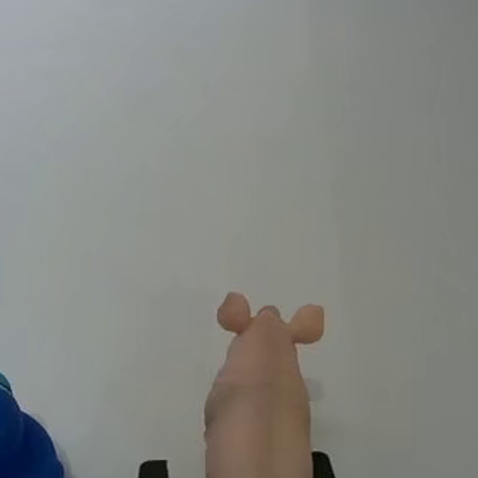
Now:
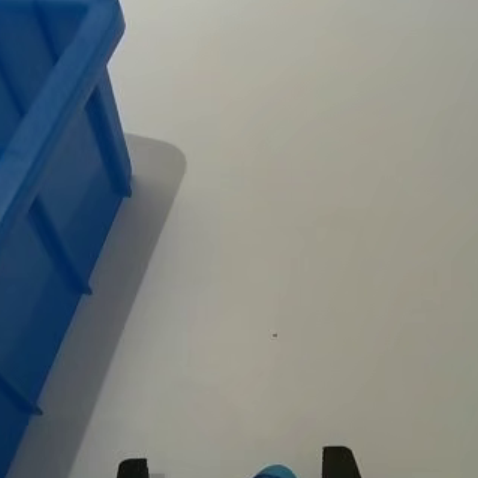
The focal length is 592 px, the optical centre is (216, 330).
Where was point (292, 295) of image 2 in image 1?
[3, 255]
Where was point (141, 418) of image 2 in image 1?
out of view
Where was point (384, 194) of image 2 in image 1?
[82, 167]
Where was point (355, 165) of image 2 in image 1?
[56, 146]
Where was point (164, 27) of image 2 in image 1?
out of view
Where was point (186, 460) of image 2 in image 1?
out of view
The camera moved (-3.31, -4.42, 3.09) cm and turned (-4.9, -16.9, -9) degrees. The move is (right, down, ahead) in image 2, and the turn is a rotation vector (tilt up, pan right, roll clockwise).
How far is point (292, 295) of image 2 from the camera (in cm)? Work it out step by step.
In image 1: (3, 255)
Lens distortion: small
With the camera's turn undone = (3, 255) rotated by (4.9, 16.9, 9) degrees = (201, 190)
Shift in y = 190 - 295 = -105 px
Pixels from centre = 190 - 330 = -140 px
Depth = (focal length × move down - pixels from centre × move ahead) / shift = (592 × (-4.42) - (-140) × 3.09) / (-105) = (-2616.64 - (-432.6)) / (-105) = -2184.04 / (-105) = 20.8 cm
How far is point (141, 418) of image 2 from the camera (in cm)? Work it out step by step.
In image 1: out of view, so can't triangulate
Depth by eye ≈ 18.9 cm
